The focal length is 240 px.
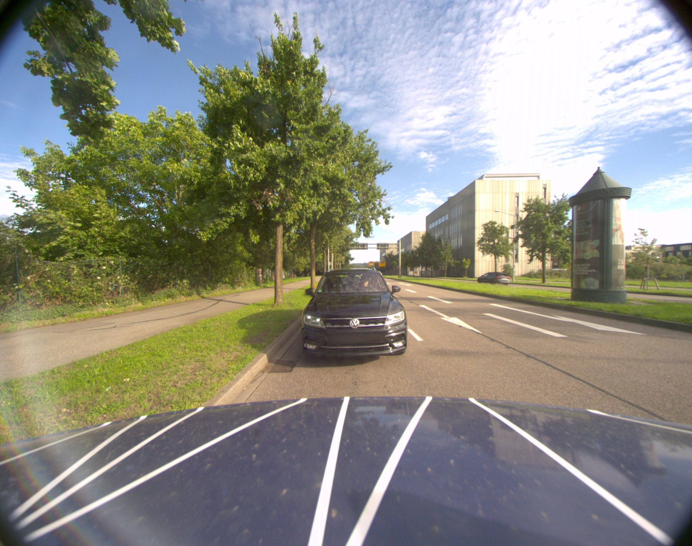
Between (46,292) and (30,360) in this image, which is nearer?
(30,360)

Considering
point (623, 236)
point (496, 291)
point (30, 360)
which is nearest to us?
point (30, 360)

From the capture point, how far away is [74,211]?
959cm

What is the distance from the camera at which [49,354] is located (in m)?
4.52

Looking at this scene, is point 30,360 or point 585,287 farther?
point 585,287

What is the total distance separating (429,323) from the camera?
752 cm

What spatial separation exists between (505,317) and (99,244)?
1526cm

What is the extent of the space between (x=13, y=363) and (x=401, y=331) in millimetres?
6564

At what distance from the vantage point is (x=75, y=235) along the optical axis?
28.7 ft

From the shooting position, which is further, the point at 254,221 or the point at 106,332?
the point at 254,221

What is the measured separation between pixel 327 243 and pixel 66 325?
2209 cm

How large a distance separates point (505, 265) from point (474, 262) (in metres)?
6.46

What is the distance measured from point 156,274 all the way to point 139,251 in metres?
4.67

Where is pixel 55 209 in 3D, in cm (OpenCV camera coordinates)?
(-1080, -244, 900)

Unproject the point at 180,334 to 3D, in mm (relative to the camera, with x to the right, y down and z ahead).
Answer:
(-4230, 1482, 6158)

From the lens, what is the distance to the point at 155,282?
10148mm

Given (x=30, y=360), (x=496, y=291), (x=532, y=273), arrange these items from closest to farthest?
(x=30, y=360) → (x=496, y=291) → (x=532, y=273)

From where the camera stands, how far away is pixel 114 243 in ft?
35.4

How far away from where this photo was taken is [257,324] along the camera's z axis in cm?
754

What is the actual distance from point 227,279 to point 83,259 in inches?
271

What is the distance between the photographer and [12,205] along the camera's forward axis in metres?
8.48

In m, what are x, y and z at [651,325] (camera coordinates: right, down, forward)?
(7.67, 1.25, 6.14)

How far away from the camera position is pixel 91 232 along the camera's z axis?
8.95 meters
